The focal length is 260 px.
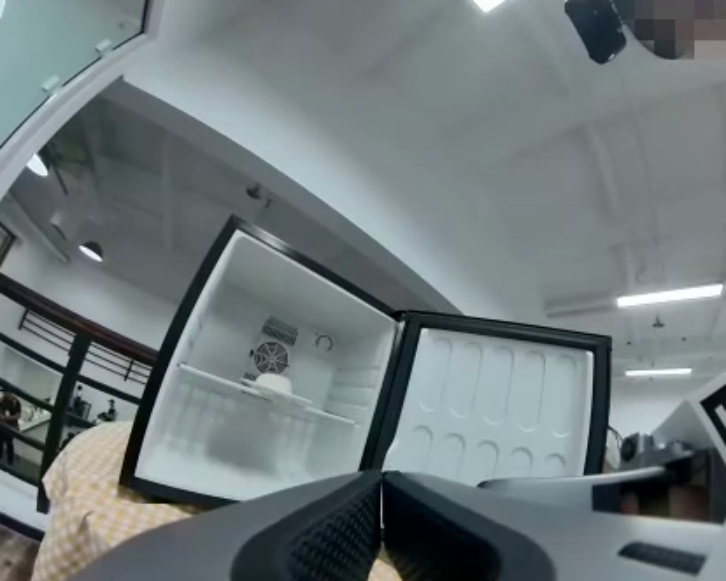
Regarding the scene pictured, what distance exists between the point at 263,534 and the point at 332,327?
0.65 meters

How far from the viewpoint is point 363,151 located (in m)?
2.06

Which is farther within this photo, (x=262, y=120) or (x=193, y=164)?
(x=193, y=164)

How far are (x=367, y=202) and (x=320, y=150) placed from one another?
490 mm

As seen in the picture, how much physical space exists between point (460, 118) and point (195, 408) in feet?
9.75

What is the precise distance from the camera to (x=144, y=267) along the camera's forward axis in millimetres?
3245

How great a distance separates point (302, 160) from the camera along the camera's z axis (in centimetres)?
165.9

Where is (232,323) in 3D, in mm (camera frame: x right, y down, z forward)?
(-304, 69, 580)

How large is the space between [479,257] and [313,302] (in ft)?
8.95

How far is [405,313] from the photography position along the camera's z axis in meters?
0.57

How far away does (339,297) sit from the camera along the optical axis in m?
0.55

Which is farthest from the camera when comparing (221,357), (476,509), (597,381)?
(221,357)

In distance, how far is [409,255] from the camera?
6.890 ft

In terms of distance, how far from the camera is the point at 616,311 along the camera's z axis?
3.31m

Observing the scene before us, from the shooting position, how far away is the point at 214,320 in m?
0.56

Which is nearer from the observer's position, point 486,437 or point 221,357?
point 486,437

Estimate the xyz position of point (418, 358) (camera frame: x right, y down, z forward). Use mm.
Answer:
(110, 134, 506)

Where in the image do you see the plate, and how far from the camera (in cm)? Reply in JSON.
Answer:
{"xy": [269, 392], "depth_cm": 43.8}
